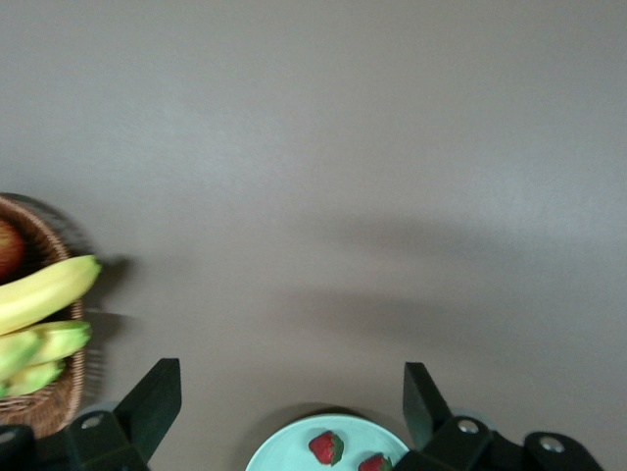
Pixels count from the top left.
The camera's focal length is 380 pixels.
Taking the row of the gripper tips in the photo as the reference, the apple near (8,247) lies above it.
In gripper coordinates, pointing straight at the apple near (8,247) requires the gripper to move up.
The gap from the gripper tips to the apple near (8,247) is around 33.4 cm.
